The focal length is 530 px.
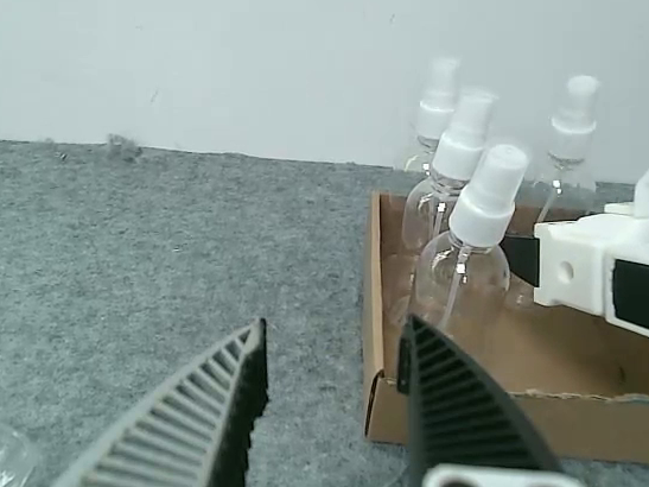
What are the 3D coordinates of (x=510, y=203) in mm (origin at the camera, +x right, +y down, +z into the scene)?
(82, -17, 235)

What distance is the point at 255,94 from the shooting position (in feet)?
1.671

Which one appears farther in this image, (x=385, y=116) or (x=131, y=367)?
(x=385, y=116)

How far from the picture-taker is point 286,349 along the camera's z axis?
13.18 inches

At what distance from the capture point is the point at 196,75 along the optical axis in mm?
502

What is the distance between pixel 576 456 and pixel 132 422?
25.8 cm

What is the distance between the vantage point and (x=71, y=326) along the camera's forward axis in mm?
345

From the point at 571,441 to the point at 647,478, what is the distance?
0.048m

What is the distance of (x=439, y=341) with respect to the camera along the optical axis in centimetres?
12.4

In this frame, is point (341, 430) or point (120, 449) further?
point (341, 430)

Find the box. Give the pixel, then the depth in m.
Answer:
(598, 425), 0.262 m

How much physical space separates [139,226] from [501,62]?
0.345 metres

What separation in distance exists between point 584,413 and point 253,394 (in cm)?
20.5

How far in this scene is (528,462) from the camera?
83 mm

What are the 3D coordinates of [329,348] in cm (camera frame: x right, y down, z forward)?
(0.3, 6.6, 33.8)

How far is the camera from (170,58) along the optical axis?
494mm

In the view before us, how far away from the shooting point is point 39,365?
0.317 m
